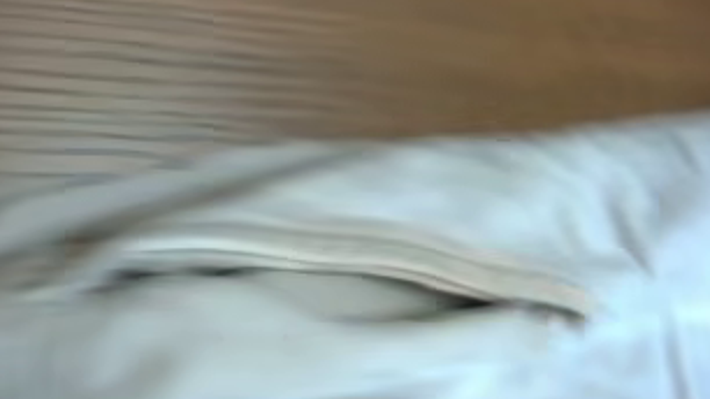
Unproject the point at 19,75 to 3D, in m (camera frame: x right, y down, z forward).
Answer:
(-0.091, -0.034, 0.194)

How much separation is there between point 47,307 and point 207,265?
4.8 cm

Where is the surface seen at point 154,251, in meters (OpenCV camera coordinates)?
(-0.057, 0.015, 0.210)

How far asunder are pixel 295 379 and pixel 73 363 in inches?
2.73

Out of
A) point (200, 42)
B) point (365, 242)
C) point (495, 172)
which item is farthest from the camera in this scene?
point (495, 172)

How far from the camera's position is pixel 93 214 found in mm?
201

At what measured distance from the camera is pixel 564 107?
30.7 cm

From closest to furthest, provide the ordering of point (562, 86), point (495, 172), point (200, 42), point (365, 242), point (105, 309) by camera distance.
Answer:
point (105, 309), point (200, 42), point (365, 242), point (495, 172), point (562, 86)

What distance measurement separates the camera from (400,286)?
25.6 centimetres

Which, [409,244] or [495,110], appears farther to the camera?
[495,110]

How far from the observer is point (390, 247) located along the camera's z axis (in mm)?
255

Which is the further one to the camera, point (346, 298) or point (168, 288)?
point (346, 298)

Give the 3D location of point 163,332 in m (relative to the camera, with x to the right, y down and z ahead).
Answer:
(-0.055, 0.038, 0.209)

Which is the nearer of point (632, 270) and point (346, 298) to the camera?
point (346, 298)

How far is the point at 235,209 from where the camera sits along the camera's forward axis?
225mm

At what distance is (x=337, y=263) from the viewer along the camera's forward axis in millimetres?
243

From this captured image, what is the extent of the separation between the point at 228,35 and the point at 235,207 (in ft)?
0.17

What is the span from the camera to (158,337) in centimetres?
20.8

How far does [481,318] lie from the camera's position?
0.27 meters

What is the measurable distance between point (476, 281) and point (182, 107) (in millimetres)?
119

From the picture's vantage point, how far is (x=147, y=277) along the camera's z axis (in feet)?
0.68

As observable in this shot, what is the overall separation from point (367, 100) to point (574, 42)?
101 mm

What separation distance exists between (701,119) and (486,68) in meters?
0.12
